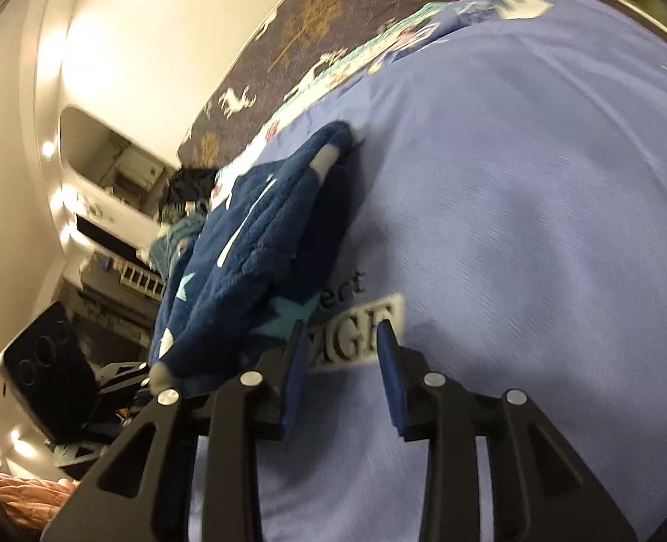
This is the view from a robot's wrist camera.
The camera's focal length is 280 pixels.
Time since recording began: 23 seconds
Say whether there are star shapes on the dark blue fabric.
Yes, there are.

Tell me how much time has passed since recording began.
23 seconds

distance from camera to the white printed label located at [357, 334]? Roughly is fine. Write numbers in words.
fifteen centimetres

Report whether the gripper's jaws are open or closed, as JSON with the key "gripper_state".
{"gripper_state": "open"}

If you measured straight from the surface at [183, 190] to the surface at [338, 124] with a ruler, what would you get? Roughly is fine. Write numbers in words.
one hundred forty-five centimetres

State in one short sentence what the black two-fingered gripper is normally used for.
It is used for grasping and holding objects.

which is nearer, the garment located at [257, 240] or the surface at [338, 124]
the garment located at [257, 240]

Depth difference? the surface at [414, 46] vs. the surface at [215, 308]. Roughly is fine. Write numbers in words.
fourteen centimetres

